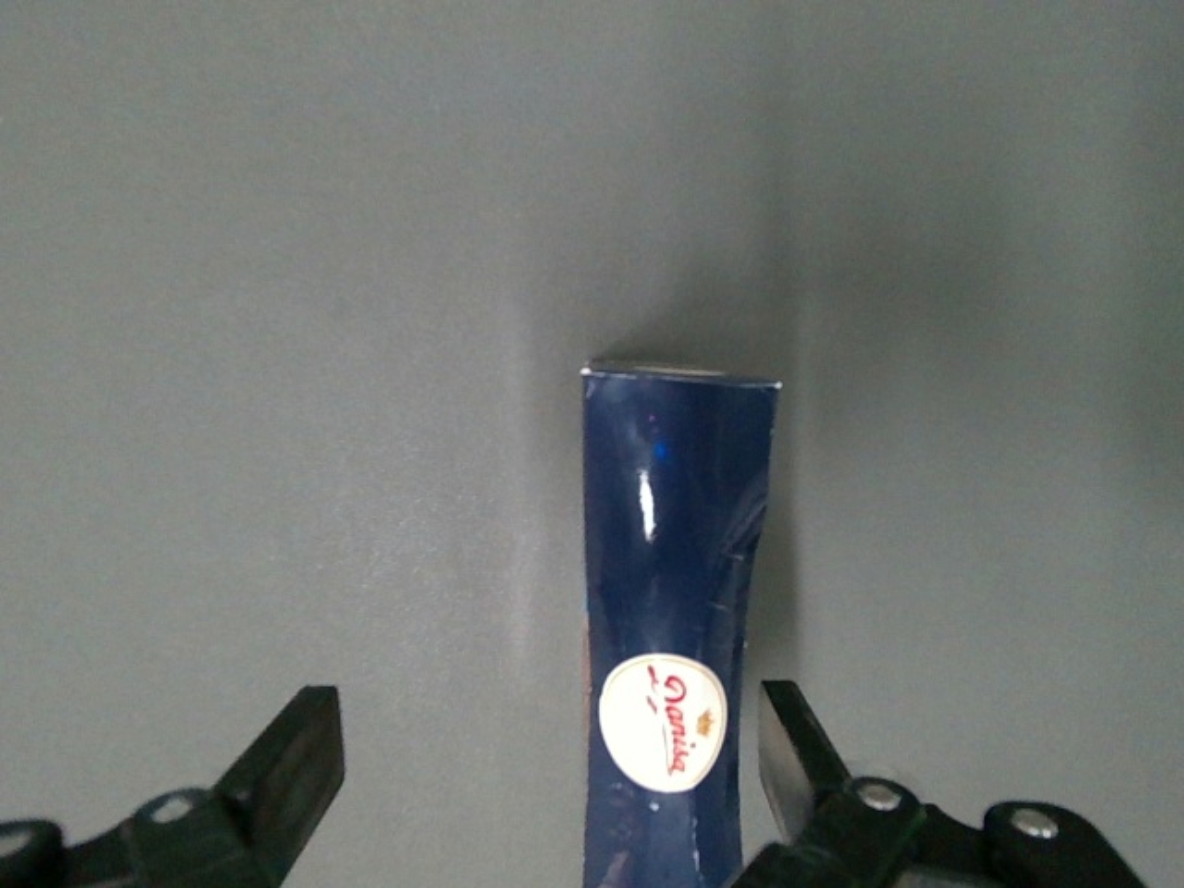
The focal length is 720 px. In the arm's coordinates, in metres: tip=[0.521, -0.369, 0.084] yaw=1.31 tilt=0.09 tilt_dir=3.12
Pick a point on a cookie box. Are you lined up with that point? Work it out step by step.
Cookie box: pixel (676, 648)
Spot straight below the gripper: (567, 581)
Gap right in the picture ≈ 0.029 m
Gap up in the picture ≈ 0.011 m, after correcting for the viewing angle (in raw pixels, the point is below the landing spot)
Picture right, in the arm's axes = (cos(yaw), sin(yaw)) = (cos(1.31), sin(1.31)) = (0.258, 0.966)
Picture up, in the arm's axes = (-sin(yaw), cos(yaw)) = (-0.966, 0.258)
Move = gap right × picture right + gap up × picture up = 0.029 × (0.258, 0.966) + 0.011 × (-0.966, 0.258) = (-0.003, 0.031) m
New position = tip + move = (0.521, -0.369) + (-0.003, 0.031) = (0.518, -0.338) m
Length of the move = √((-0.003)² + 0.031²) = 0.031 m
Lined up (within 0.02 m)? 0.031 ≥ 0.02, so no
